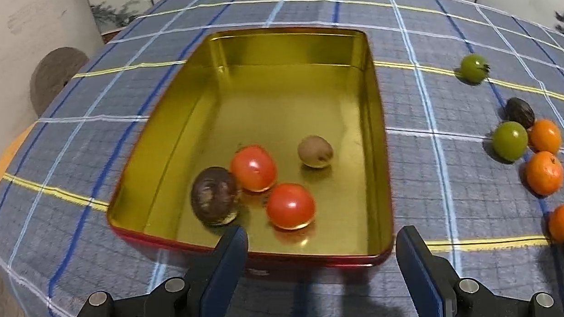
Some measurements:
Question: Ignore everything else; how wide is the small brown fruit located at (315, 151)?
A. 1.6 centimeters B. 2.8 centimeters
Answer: B.

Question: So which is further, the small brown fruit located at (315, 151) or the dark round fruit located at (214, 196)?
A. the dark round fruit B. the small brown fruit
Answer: B.

